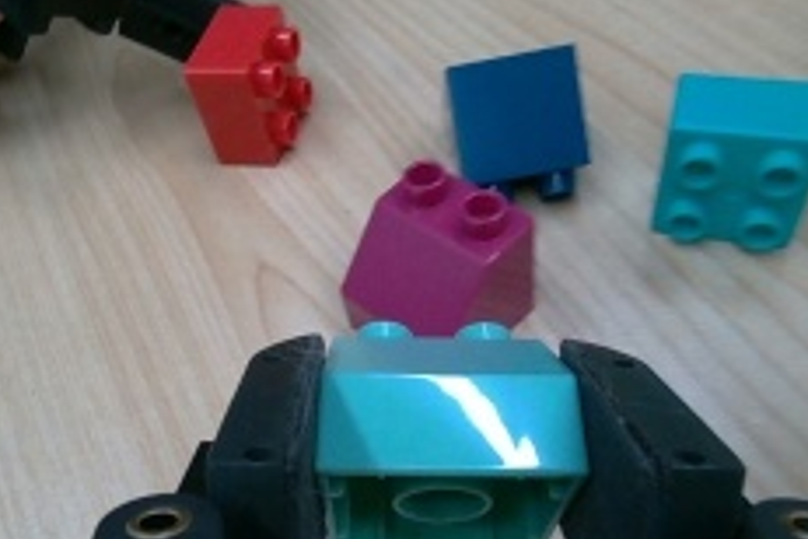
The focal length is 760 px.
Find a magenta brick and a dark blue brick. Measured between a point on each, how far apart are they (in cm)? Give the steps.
Magenta brick: at (445, 246), depth: about 15.6 cm
Dark blue brick: at (519, 117), depth: about 18.2 cm
Difference in the image plane: about 4.1 cm
Depth difference = 18.2 - 15.6 = 2.6 cm
Distance = sqrt(difference in the image plane^2 + depth difference^2) = sqrt(4.1^2 + 2.6^2) = 4.9 cm
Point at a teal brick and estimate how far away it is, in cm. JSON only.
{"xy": [449, 449], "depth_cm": 9.2}
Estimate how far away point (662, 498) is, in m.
0.073
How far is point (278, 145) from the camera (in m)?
0.218
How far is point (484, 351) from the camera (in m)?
0.106
